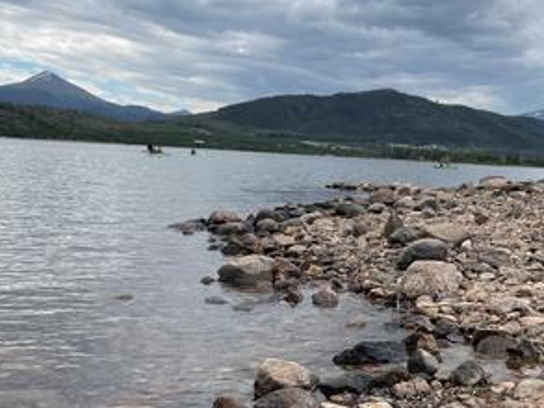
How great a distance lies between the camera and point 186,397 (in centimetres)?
1224

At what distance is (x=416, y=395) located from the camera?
11897 millimetres

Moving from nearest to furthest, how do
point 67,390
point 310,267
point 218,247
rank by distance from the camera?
point 67,390 < point 310,267 < point 218,247

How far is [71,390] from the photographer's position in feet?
40.7

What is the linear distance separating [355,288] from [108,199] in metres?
30.3

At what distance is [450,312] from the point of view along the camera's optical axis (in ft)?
57.9

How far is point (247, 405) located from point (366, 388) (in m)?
1.98

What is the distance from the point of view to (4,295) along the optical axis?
763 inches

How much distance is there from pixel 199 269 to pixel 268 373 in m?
13.0

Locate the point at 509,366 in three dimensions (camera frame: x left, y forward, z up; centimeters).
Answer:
(-426, 1354, -293)

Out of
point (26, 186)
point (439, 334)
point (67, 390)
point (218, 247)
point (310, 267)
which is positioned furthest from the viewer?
point (26, 186)

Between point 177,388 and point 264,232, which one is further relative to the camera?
point 264,232

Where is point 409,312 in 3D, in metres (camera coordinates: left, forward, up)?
(-3.28, 18.35, -2.60)

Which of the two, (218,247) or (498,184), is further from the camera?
(498,184)

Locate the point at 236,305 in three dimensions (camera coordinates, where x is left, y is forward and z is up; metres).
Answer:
(0.84, 19.58, -2.53)

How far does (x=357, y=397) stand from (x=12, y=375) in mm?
5554

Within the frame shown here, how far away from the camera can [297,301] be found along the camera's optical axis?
65.7ft

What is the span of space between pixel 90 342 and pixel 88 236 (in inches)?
646

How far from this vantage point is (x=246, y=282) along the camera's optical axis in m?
22.1

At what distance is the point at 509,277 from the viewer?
20255 mm

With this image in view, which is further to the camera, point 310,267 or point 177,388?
point 310,267

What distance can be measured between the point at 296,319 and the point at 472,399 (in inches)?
277

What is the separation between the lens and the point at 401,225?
27974 millimetres
